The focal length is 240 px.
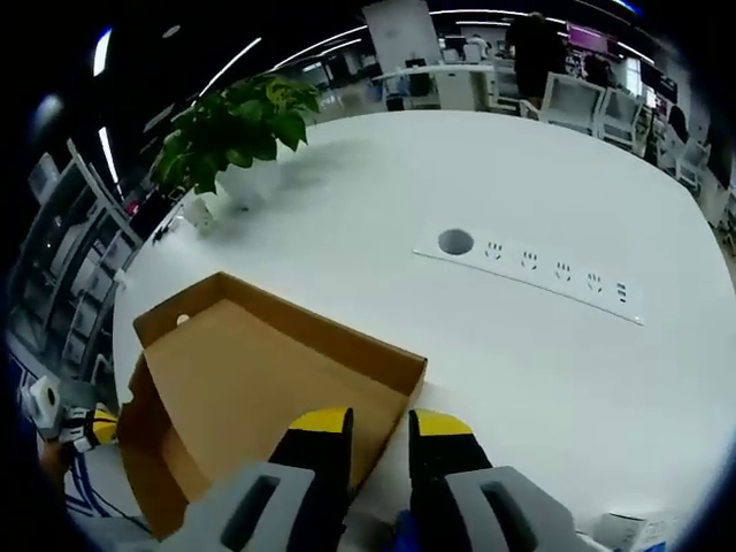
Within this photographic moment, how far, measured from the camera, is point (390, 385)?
7.38 inches

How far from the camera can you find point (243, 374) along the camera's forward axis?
196mm

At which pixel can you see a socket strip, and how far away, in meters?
(541,271), 0.217 meters

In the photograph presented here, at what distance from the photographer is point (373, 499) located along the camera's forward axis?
0.144 m

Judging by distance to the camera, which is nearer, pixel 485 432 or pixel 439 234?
pixel 485 432

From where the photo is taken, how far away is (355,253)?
298 millimetres

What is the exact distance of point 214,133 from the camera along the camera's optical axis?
285 mm

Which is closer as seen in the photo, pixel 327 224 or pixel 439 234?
pixel 439 234

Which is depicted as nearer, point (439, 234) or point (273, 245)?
point (439, 234)

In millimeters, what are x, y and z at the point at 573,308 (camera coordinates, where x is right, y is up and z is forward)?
(191, -13, 185)

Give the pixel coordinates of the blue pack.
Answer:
(403, 533)

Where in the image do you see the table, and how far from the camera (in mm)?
(552, 381), 159 mm

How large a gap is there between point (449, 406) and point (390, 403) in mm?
48

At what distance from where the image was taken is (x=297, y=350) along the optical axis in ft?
0.724

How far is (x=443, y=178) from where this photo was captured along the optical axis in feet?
1.139

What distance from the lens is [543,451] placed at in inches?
5.11

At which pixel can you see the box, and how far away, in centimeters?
(253, 390), 18.2 centimeters

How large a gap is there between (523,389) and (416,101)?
458.3 cm

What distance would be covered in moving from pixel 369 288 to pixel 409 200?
0.517ft

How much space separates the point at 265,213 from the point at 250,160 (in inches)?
4.90

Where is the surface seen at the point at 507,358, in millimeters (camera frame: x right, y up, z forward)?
(110, -53, 183)
